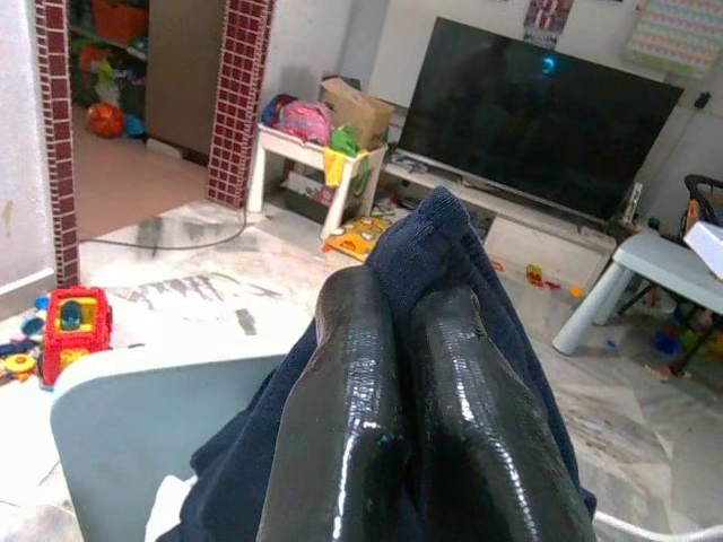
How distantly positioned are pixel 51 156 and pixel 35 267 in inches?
10.94

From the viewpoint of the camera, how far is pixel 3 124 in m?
0.96

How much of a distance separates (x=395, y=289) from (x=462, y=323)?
16 millimetres

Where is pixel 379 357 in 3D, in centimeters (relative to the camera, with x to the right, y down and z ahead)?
(0.2, 1.2, 6.4)

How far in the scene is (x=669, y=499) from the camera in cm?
125.8

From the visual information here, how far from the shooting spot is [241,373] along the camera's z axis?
14.31 inches

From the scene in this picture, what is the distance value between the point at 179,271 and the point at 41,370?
507 millimetres

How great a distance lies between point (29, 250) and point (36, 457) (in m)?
0.51

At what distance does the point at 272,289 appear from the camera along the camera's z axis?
1.51 meters

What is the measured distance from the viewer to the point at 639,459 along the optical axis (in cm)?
136.0

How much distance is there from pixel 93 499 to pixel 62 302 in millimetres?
853

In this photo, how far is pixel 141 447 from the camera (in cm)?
34.8

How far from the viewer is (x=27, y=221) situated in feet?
3.50

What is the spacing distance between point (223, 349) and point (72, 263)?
1052 mm

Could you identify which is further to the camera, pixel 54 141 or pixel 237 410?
pixel 54 141

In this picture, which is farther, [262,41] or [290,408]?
[262,41]

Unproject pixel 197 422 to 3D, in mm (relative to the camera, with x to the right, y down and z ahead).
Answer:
(-133, 122, 362)

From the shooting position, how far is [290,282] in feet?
5.17

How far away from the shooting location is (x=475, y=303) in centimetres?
8.4

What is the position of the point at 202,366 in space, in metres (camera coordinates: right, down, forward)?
(-0.124, 0.075, 0.349)

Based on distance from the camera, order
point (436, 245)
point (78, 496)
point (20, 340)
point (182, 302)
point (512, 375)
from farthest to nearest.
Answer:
point (182, 302) > point (20, 340) > point (78, 496) > point (436, 245) > point (512, 375)

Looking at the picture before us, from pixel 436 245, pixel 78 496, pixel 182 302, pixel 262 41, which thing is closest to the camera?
pixel 436 245

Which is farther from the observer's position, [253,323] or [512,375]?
[253,323]
